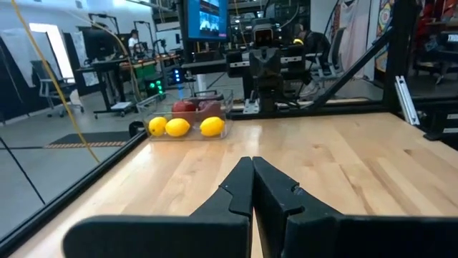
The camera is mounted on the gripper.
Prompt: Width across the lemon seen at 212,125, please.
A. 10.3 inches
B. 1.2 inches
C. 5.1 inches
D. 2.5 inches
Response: D

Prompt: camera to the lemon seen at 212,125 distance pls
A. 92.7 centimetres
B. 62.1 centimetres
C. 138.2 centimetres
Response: B

